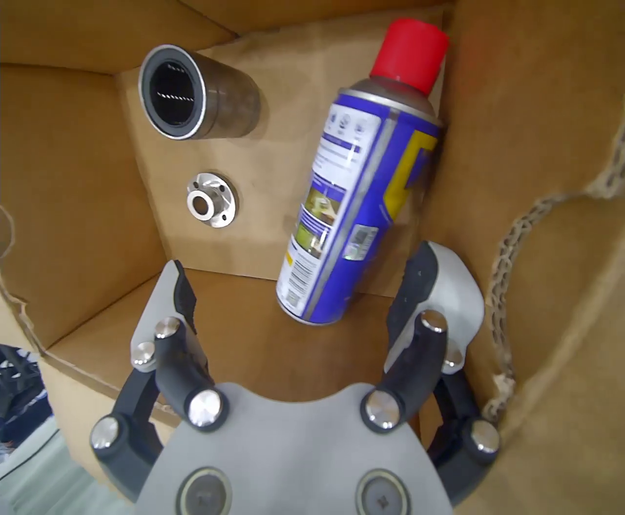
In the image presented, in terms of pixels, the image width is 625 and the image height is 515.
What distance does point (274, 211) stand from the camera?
212 mm

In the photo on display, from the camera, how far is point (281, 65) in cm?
16.1

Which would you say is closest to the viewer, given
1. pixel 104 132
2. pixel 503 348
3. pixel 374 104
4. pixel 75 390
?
pixel 503 348

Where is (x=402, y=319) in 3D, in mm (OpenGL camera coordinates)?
(40, -29, -91)

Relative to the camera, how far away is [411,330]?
7.9 cm

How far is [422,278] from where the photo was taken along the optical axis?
92mm

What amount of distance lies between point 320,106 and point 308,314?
15.4cm

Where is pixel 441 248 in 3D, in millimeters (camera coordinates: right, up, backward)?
(58, 0, -94)

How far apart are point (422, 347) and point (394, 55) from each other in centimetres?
13.3

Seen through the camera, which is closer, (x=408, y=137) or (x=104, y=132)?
(x=408, y=137)

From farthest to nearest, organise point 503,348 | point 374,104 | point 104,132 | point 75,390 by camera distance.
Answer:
point 104,132 → point 75,390 → point 374,104 → point 503,348

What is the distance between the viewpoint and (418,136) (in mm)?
114

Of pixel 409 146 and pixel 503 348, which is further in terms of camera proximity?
pixel 409 146

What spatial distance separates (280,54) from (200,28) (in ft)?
0.173

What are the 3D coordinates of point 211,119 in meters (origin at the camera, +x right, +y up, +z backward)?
(-0.055, 0.078, -0.140)

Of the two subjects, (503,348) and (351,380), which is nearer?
(503,348)

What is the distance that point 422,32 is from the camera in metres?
0.101

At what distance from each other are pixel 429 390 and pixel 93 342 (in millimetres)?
235

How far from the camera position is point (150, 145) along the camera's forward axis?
0.721ft

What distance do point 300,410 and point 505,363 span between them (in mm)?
61

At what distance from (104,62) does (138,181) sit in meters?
0.102

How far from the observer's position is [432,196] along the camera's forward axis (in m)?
0.150

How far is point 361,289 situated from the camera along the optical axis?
227 millimetres
